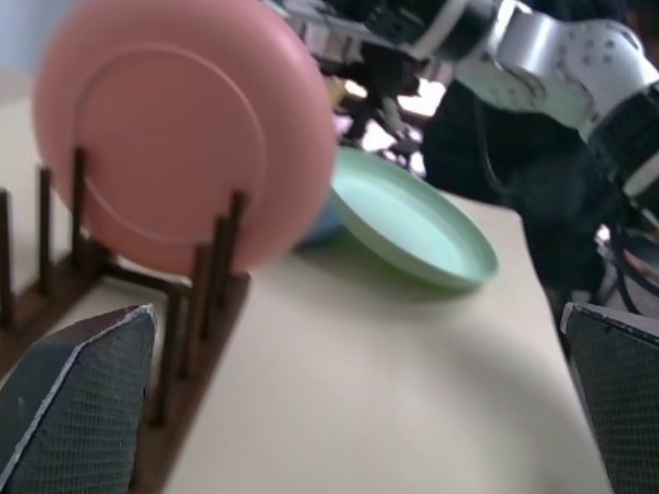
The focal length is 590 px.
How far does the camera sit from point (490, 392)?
37.9 cm

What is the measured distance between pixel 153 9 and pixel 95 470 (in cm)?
26.3

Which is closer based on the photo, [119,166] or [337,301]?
[119,166]

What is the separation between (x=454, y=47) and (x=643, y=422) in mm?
362

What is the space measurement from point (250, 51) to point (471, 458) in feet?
0.796

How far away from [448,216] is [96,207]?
0.390 metres

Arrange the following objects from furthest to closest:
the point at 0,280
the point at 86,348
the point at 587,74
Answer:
1. the point at 587,74
2. the point at 0,280
3. the point at 86,348

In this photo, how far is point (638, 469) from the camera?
7.9cm

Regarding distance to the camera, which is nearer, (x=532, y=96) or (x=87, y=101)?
(x=87, y=101)

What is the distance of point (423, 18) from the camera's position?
38.5 cm

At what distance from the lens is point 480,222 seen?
67.7cm

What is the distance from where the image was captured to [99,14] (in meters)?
0.289

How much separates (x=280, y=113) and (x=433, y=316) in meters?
0.217

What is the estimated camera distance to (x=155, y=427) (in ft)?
0.897

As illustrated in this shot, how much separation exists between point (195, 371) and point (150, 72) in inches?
6.11

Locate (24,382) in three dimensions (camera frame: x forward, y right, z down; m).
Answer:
(0.067, -0.036, 0.016)

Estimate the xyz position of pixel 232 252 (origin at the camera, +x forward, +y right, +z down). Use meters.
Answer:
(0.327, -0.053, 0.003)

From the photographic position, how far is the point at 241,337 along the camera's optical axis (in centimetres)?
36.1

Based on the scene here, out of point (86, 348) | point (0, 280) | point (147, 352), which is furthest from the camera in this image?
point (0, 280)

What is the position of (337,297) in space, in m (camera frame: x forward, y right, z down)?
(0.440, 0.006, 0.037)

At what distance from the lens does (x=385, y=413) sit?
337mm

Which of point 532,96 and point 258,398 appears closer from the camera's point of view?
point 258,398

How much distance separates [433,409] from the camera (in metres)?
0.351
